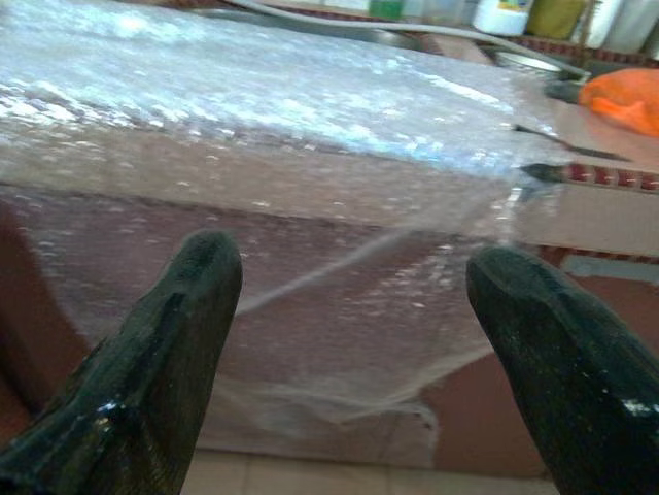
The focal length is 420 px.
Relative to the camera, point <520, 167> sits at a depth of 30.7 cm.
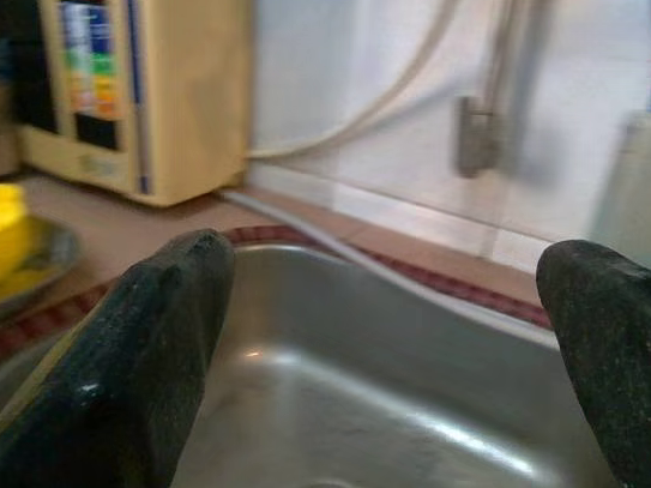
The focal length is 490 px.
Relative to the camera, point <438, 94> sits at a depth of 45.8 cm.
